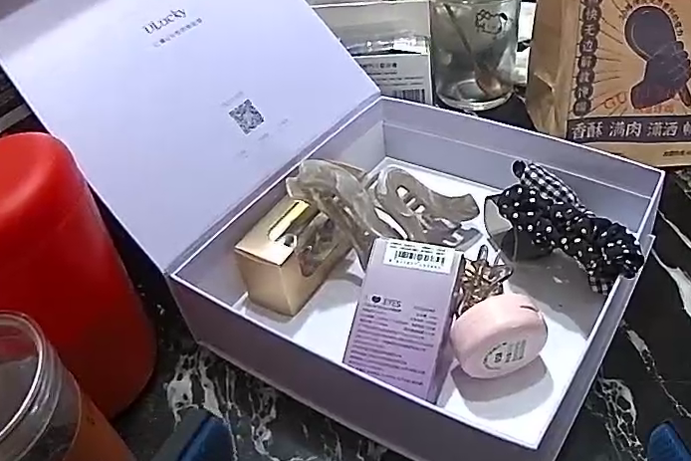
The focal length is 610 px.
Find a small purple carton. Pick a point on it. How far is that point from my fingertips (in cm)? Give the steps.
Where the fingertips would meet: at (432, 412), depth ≈ 13.1 cm
Small purple carton: at (405, 300), depth ≈ 32.2 cm
Ahead = object depth - fingertip depth = 32.2 - 13.1 = 19.1 cm
Right of the fingertips ≈ -1.4 cm
Down from the fingertips ≈ -1.0 cm
Total distance = √(ahead² + right² + down²) = √(19.1² + (-1.4)² + (-1.0)²) = 19.2 cm
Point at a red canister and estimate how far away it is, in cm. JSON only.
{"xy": [18, 223], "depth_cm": 23.0}
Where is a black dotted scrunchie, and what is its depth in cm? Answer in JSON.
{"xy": [544, 210], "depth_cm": 34.7}
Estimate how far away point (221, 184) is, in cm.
35.8
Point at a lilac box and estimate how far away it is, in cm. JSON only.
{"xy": [145, 30], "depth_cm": 34.9}
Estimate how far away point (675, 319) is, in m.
0.360
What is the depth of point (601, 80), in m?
0.418
